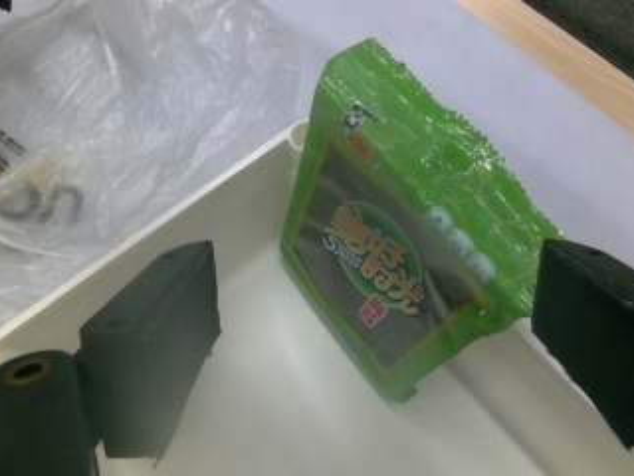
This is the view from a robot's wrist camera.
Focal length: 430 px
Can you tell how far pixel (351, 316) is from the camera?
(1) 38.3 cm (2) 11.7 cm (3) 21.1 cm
3
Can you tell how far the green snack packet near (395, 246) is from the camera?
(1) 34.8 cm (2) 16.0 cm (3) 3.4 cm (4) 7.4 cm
2
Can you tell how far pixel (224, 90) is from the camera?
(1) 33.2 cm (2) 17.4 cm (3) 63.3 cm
1
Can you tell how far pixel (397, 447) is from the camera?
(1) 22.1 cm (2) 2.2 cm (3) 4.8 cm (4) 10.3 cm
1
